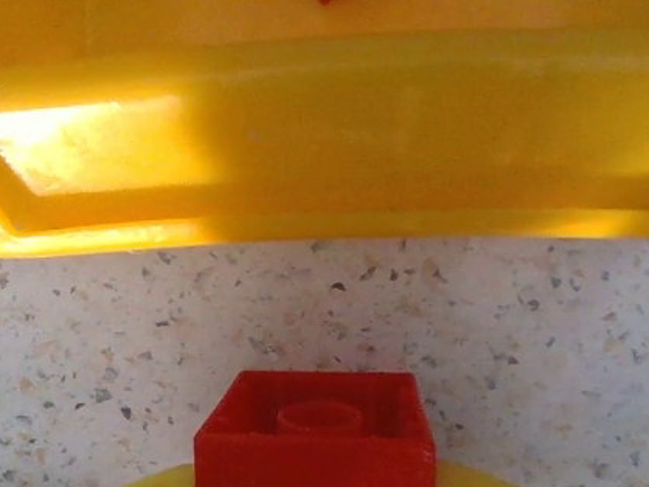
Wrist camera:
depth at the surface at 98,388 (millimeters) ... 113
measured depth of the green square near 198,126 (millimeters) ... no green square in this image
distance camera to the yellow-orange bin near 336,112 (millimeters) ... 62
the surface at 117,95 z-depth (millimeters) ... 62
